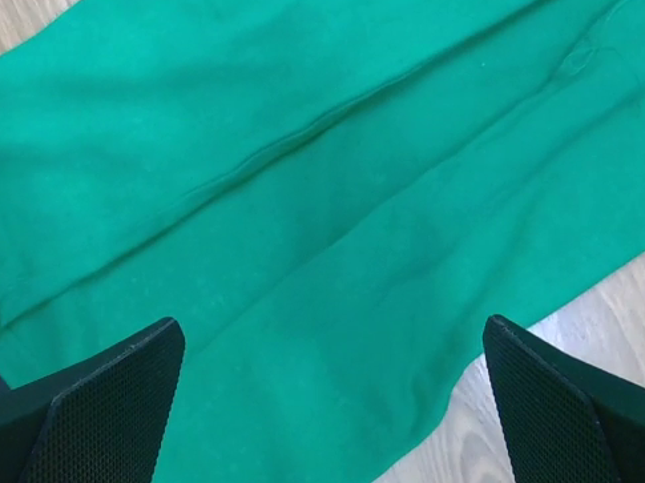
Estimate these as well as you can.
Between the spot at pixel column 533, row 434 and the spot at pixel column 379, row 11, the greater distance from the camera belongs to the spot at pixel column 379, row 11.
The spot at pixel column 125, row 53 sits 24.5cm from the camera.
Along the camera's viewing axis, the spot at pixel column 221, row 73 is 23.9cm out.
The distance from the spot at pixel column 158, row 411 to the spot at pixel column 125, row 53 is 17.8cm.
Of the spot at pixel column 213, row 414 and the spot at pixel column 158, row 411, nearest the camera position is the spot at pixel column 158, row 411.
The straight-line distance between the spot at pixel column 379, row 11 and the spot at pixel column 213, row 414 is 19.7cm.
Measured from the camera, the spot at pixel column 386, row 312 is 23.1cm away.
